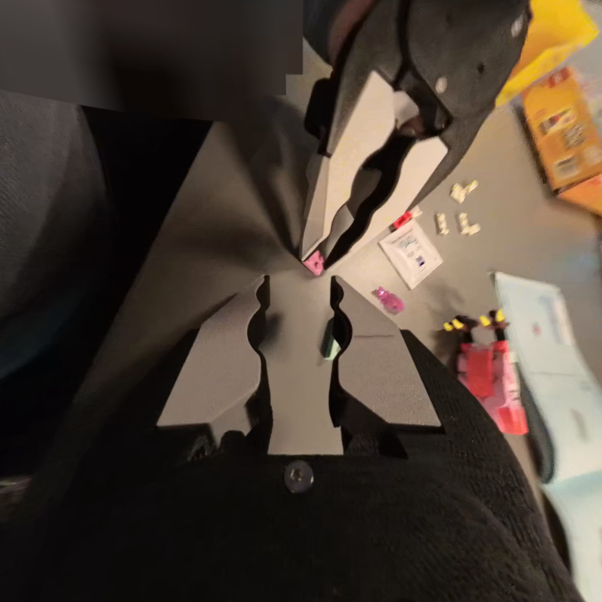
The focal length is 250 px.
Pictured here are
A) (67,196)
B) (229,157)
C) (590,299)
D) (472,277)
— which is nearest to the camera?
(67,196)

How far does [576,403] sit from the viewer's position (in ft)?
0.81

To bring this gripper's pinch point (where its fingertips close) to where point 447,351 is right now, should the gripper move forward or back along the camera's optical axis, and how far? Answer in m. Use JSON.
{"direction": "forward", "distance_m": 0.063}

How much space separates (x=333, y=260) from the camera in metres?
0.18

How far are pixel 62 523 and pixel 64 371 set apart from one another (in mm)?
200

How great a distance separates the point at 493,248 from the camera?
28.8cm

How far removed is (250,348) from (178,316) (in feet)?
0.25

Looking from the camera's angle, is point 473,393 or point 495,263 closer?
point 473,393

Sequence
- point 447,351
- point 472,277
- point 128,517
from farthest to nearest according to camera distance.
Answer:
point 472,277, point 447,351, point 128,517

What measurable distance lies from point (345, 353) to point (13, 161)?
0.449 ft

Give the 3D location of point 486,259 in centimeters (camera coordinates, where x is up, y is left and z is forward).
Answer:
(4.6, -20.3, 27.6)

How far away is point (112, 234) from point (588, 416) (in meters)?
0.46

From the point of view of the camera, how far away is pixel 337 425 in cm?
14.6

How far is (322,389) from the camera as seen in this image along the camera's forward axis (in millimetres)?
163

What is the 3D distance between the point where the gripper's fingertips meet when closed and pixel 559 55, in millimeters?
395

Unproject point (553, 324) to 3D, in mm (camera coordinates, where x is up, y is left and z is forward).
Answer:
(-27, -291, 291)

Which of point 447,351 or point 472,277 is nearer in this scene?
point 447,351

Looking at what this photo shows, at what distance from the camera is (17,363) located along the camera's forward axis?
16.7 centimetres

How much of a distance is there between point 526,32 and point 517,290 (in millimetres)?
236

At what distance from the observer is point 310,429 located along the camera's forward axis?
0.15 meters

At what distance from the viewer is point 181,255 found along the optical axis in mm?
152

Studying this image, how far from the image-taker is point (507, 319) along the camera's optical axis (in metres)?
0.26

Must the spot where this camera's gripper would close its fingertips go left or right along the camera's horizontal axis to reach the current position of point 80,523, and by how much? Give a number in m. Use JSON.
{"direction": "left", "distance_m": 0.041}

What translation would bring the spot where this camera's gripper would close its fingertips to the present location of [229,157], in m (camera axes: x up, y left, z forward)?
(0.091, 0.052, 0.031)

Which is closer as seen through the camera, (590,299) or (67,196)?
(67,196)

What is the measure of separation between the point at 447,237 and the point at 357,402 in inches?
9.96

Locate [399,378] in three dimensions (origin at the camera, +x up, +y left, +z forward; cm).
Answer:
(-2.3, -2.9, 7.5)
